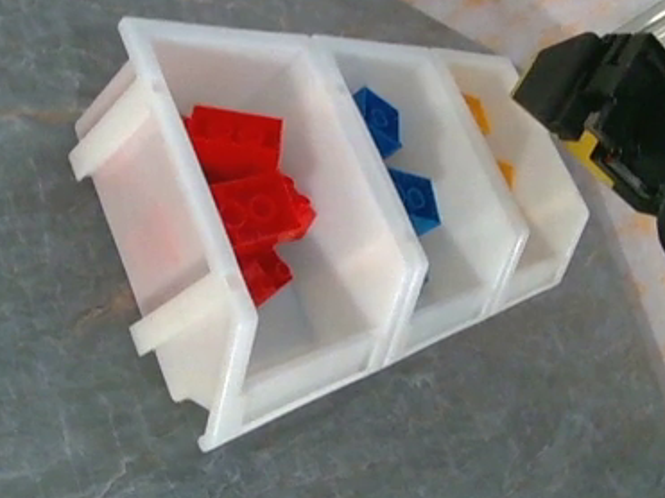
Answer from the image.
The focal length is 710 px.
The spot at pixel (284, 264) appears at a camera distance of 0.374 m.
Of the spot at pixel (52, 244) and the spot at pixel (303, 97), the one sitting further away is the spot at pixel (303, 97).
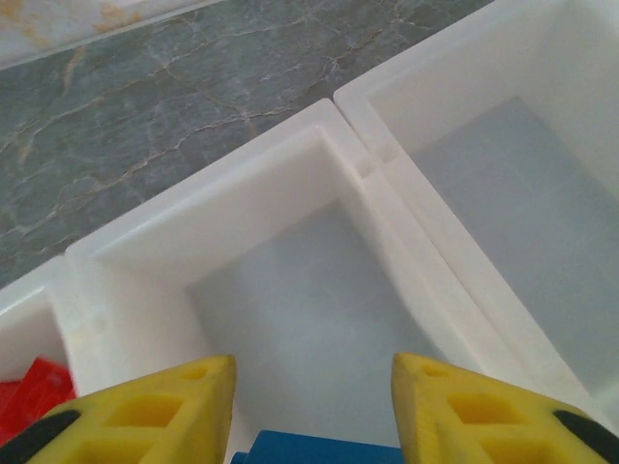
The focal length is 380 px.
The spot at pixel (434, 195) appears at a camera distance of 0.129 m.
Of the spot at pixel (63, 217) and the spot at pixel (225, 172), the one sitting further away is the spot at pixel (63, 217).
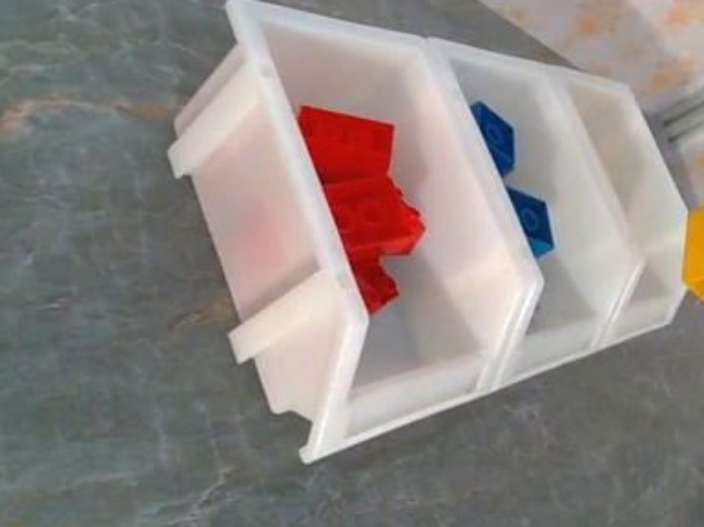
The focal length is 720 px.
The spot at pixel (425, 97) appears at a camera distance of 0.361 m.
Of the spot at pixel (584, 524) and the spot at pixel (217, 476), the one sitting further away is the spot at pixel (584, 524).
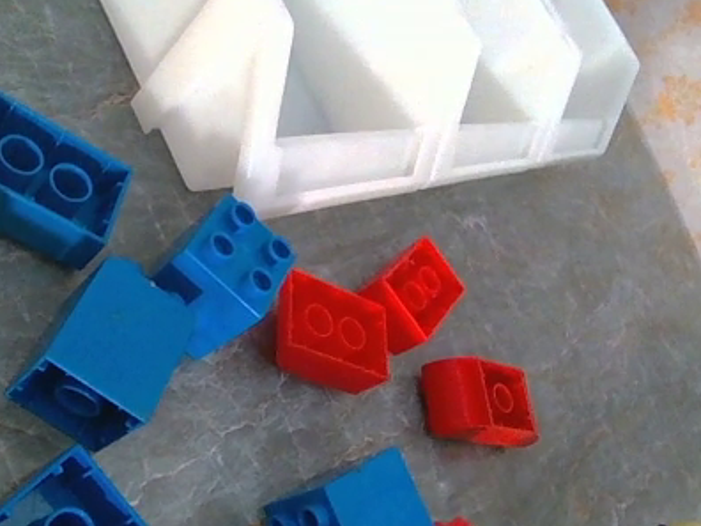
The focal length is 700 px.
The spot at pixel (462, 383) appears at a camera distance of 0.295 m.
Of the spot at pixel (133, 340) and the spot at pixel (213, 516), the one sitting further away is the spot at pixel (213, 516).
